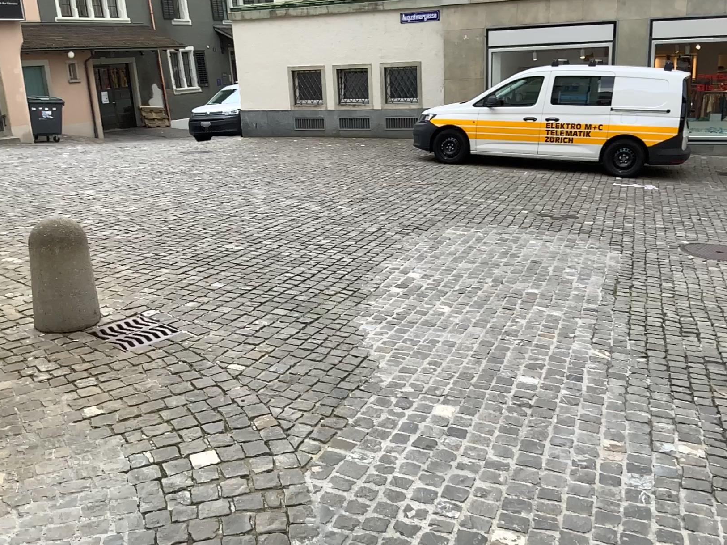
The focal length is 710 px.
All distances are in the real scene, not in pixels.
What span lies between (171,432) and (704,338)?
3418 millimetres

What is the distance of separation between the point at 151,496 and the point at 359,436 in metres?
0.93

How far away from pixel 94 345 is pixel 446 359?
205cm

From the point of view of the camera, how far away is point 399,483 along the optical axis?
283cm

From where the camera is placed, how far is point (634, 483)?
9.48ft

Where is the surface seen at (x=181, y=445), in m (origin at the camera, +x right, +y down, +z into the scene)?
(-0.78, 0.74, 3.06)

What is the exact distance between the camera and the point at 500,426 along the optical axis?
334 cm

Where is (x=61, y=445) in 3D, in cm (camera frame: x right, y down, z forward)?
(-129, 74, 305)

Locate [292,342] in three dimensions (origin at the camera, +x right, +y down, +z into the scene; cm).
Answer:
(-42, 42, 427)

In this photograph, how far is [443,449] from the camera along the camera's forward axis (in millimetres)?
3102

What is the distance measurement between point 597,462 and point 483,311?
201 cm

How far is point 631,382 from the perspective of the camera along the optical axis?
391 centimetres

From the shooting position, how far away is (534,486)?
2846 mm

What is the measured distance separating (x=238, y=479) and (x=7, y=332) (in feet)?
7.68

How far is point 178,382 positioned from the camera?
3.68 metres

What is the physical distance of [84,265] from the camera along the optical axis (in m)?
4.47

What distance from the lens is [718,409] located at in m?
3.62

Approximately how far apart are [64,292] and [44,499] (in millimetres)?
2019
